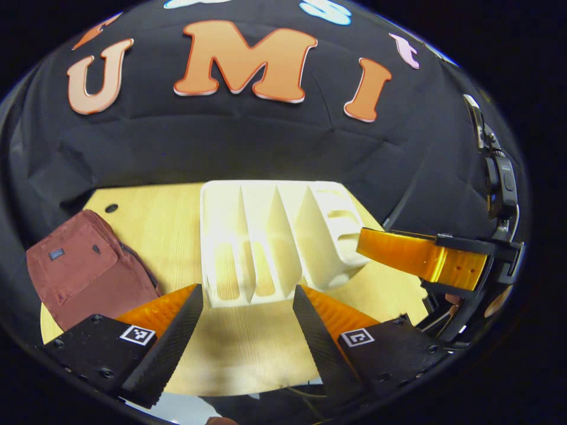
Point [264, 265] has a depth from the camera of 47 centimeters.
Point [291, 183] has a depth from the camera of 46 centimeters.
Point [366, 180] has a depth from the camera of 88 centimeters.
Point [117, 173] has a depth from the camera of 49 centimeters.
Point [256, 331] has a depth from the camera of 33 centimeters.
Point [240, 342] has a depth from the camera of 30 centimeters.
